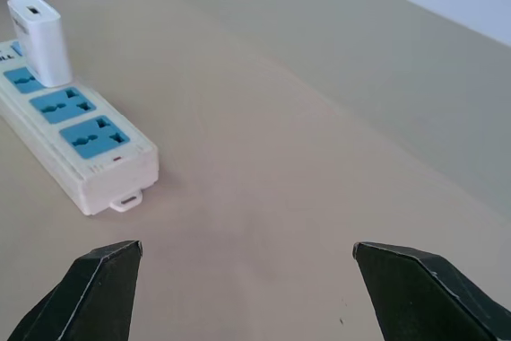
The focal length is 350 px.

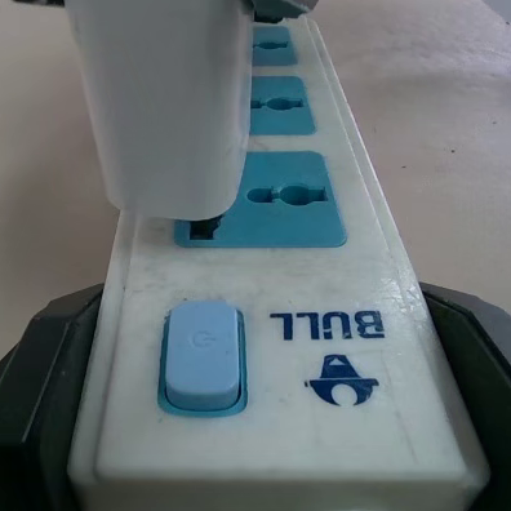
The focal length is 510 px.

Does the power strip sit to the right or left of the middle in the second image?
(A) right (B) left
(A)
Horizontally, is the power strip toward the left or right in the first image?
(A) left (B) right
(A)
